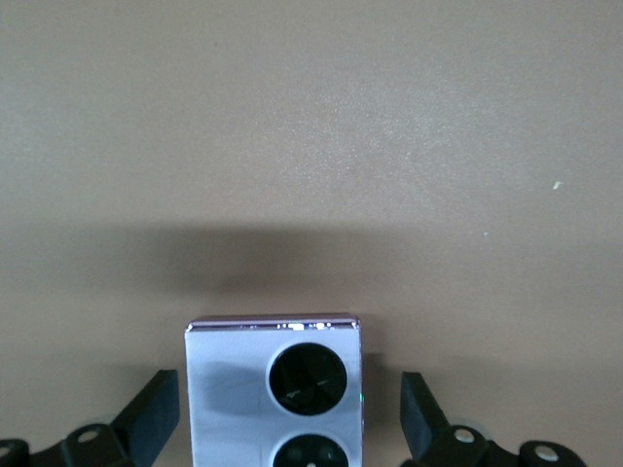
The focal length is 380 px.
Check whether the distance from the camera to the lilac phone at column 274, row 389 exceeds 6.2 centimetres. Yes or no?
Yes.
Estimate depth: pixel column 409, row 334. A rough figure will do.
17 centimetres.
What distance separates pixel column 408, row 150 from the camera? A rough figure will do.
16 centimetres.
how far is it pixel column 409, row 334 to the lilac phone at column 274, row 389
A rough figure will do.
6 centimetres.
